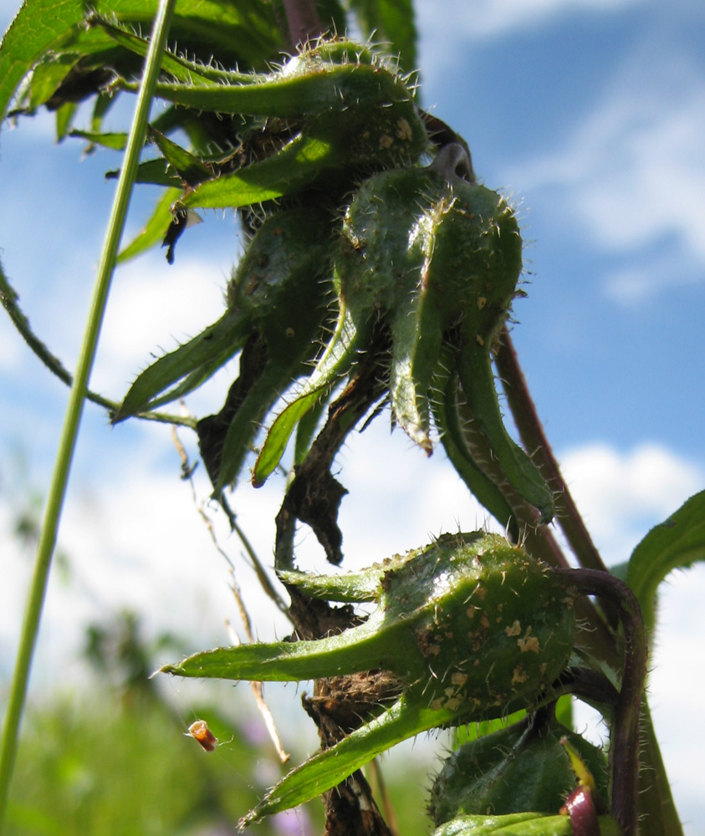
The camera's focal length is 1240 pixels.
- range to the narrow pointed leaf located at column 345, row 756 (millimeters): 73
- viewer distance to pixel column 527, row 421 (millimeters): 97
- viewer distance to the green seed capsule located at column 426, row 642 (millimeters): 73
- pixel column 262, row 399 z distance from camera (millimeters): 86
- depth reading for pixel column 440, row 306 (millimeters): 77
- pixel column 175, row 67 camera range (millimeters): 84
